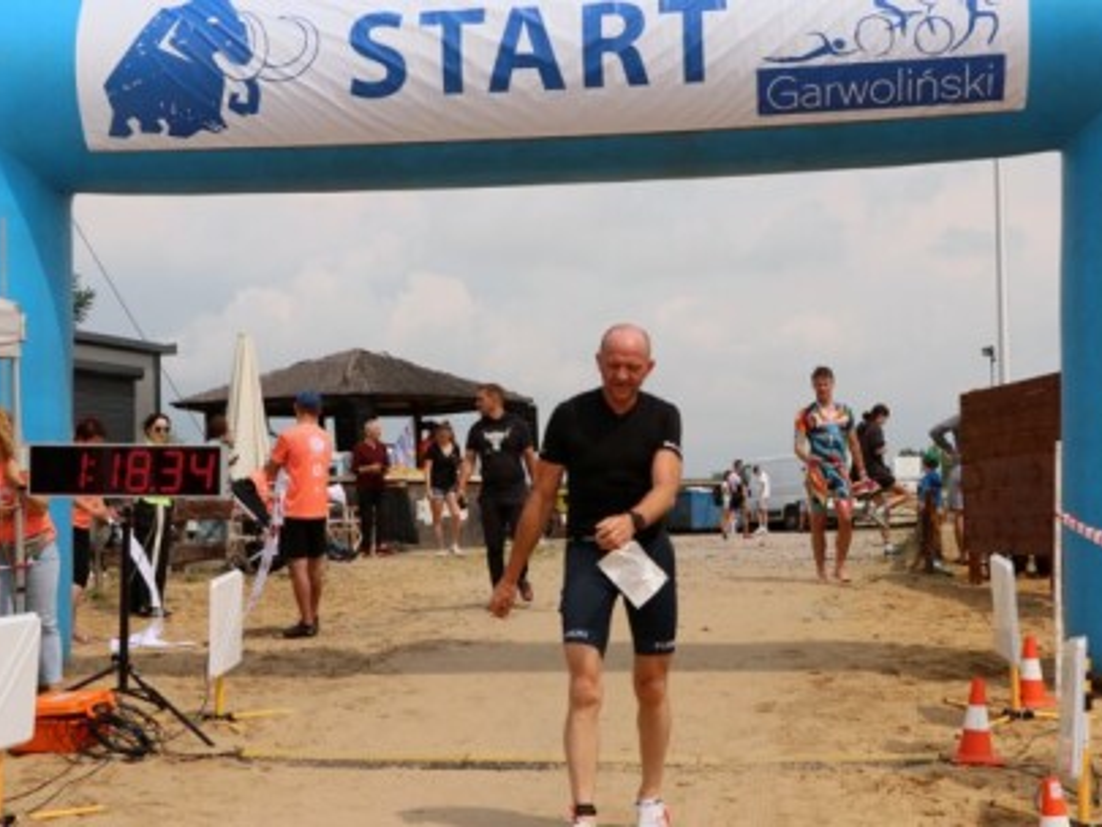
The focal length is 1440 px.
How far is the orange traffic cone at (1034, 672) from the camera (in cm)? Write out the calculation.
Endpoints: (1026, 635), (1047, 710)
Actual size ~ 37.0 cm
Size in the image = sqrt((1047 - 1026)**2 + (710 - 635)**2) = 78 px
Distance from the camera = focal length * actual size / size in the image = 1440 * 37.0 / 78 = 683.1 cm
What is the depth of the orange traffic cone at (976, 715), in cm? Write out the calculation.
Endpoints: (973, 678), (989, 765)
Actual size ~ 36.4 cm
Size in the image = sqrt((989 - 973)**2 + (765 - 678)**2) = 88 px
Distance from the camera = focal length * actual size / size in the image = 1440 * 36.4 / 88 = 595.6 cm
